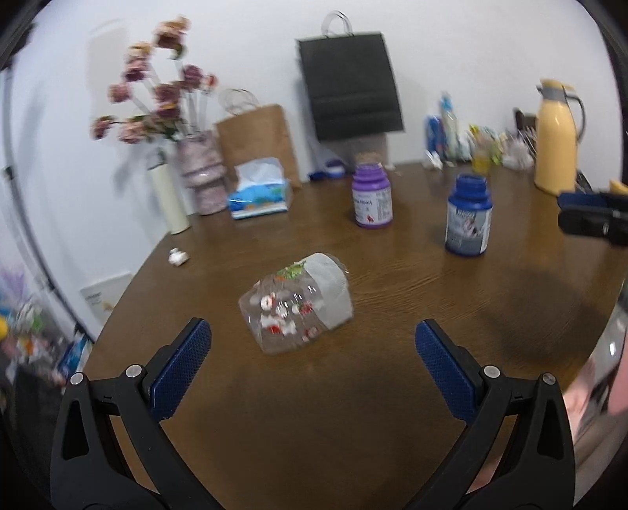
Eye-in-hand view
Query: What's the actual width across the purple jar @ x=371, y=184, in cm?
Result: 6.0 centimetres
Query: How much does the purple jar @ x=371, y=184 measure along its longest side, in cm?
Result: 10.3 centimetres
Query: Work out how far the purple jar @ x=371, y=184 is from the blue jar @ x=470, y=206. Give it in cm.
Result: 15.5 centimetres
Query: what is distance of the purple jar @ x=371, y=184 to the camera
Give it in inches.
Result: 13.8 inches
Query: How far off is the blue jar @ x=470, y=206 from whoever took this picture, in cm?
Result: 23.8 centimetres
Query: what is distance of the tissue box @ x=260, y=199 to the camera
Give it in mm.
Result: 517 millimetres
